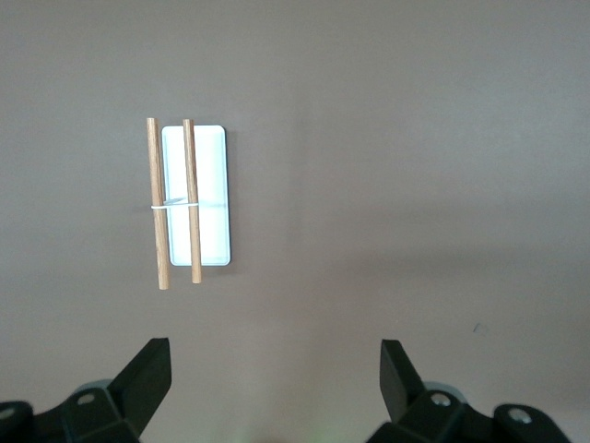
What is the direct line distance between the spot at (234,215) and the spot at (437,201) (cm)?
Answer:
approximately 34.8 centimetres
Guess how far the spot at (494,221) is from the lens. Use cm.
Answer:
approximately 61.0 centimetres
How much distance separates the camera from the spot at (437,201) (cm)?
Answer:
approximately 60.8 centimetres
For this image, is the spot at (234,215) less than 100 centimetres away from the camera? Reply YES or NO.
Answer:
YES
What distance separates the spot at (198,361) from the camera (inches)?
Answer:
approximately 26.1 inches
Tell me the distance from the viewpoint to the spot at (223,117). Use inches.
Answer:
approximately 23.5 inches
